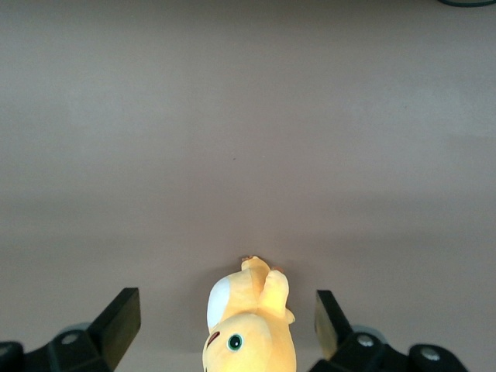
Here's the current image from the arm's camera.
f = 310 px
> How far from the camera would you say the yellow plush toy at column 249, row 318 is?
40.9 cm
